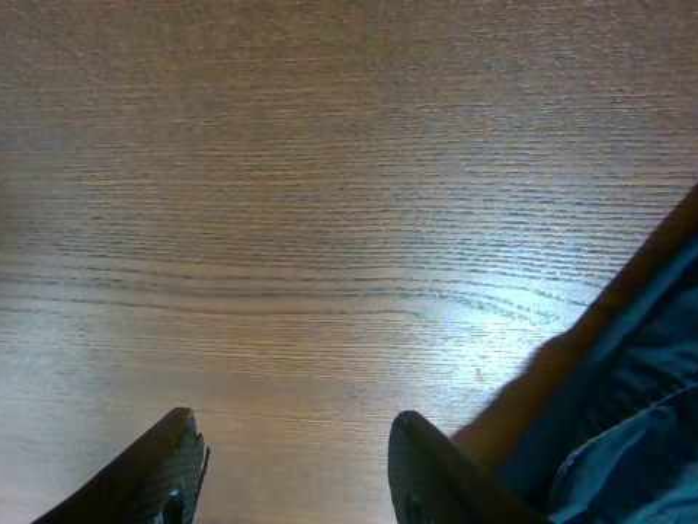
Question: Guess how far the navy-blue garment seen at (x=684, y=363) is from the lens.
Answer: Approximately 19.0 cm.

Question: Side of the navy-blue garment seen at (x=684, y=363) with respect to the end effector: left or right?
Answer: Right.

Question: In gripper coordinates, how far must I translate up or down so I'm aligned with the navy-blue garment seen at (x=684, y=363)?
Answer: 4.6 cm down.

